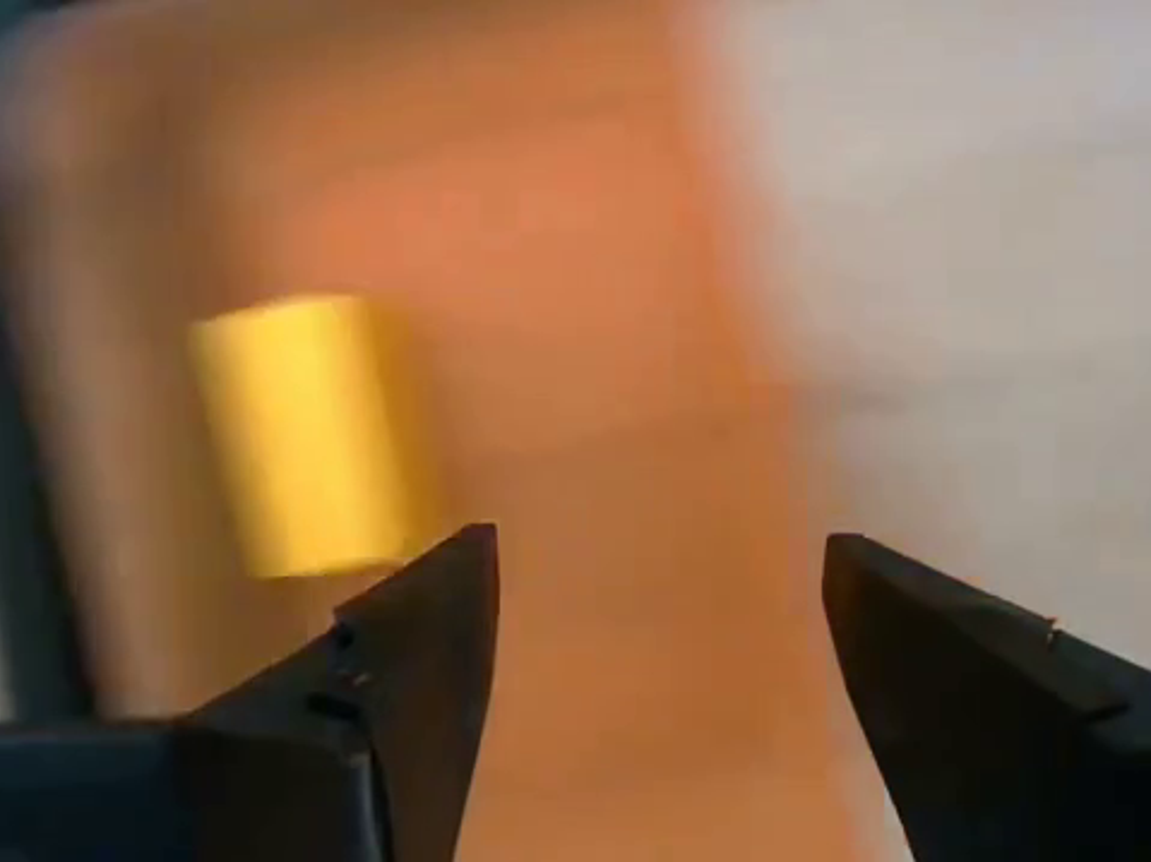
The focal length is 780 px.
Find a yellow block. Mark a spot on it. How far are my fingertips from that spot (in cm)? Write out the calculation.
Where the fingertips would meet: pixel (674, 577), depth ≈ 11.0 cm
Yellow block: pixel (325, 479), depth ≈ 16.8 cm
Forward = object depth - fingertip depth = 16.8 - 11.0 = 5.8 cm
Right of the fingertips ≈ -7.0 cm
Down from the fingertips ≈ -1.1 cm
Distance = √(forward² + right² + down²) = √(5.8² + (-7.0)² + (-1.1)²) = 9.2 cm
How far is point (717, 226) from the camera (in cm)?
19.1
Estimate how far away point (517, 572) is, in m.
0.20
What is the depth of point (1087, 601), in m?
0.18
